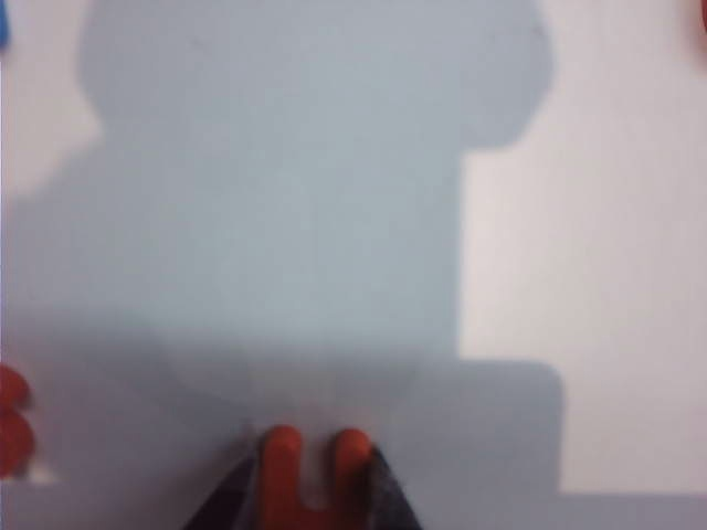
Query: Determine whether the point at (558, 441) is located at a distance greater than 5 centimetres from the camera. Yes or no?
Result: yes
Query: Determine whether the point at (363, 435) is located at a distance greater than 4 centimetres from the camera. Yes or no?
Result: yes
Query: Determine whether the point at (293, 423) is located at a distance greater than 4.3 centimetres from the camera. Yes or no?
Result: yes
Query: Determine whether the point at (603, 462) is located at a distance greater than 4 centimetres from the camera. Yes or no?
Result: yes
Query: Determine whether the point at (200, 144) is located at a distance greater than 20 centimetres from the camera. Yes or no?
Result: no
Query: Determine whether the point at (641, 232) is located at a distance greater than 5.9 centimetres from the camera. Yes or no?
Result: yes
